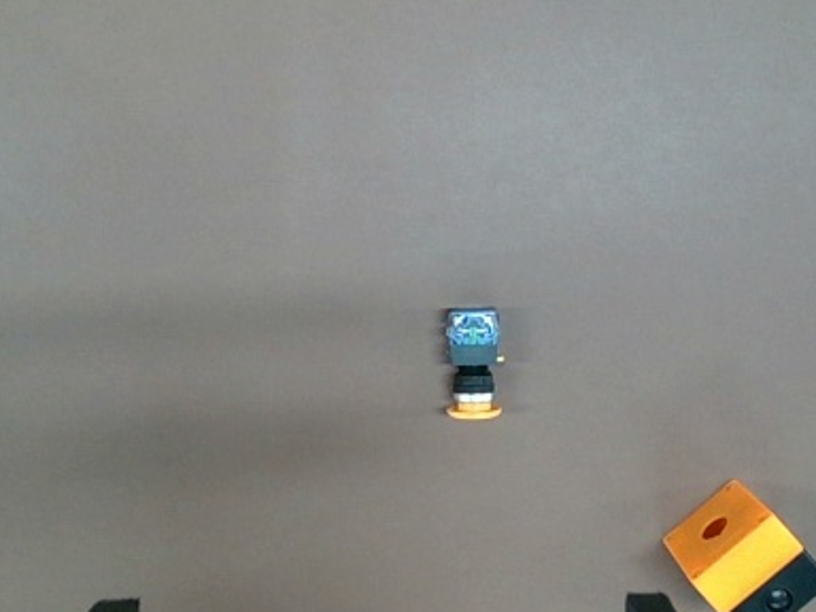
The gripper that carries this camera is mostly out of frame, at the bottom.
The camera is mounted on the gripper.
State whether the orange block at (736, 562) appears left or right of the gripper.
right

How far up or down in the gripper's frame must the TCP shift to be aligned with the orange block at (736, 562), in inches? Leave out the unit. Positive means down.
5.8

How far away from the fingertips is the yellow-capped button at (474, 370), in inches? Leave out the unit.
16.4

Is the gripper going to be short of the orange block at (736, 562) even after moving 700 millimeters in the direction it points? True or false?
false

